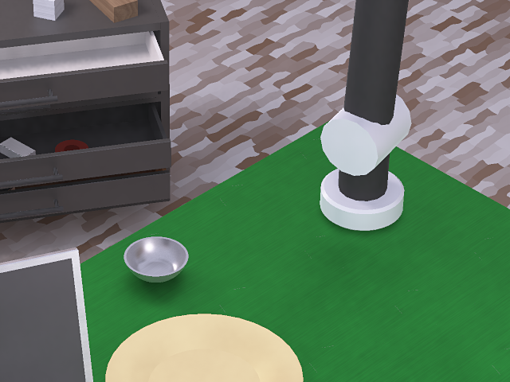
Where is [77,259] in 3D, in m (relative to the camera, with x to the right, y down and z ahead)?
(-0.204, 0.078, 2.368)

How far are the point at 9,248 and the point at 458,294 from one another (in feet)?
5.711

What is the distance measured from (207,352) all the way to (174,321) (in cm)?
6.2

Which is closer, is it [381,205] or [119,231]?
[381,205]

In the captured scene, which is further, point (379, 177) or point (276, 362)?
point (379, 177)

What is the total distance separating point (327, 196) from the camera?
2.752 meters

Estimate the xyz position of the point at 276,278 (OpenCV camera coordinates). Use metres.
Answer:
(0.027, 0.114, 2.662)

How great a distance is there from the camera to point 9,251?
420.2cm

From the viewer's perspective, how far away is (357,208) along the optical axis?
272.9 cm

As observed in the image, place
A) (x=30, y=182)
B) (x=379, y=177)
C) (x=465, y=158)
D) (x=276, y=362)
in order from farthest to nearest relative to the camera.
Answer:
(x=465, y=158) → (x=30, y=182) → (x=379, y=177) → (x=276, y=362)

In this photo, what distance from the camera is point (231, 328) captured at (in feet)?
8.396

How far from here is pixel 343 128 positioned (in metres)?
2.671

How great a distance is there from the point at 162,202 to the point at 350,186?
5.384 ft

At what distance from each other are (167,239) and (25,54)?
4.977 ft

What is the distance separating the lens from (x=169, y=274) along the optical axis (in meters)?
2.622

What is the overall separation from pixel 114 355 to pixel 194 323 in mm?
116

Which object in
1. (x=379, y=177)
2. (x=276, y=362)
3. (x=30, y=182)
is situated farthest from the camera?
(x=30, y=182)

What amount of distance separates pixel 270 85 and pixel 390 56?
211.2cm

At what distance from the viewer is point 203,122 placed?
15.057ft

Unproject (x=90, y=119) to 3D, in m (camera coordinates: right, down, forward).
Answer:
(-0.337, -0.146, 4.222)

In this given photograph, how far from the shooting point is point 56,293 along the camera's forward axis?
237.3 cm

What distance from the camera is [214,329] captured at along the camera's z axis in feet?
8.397
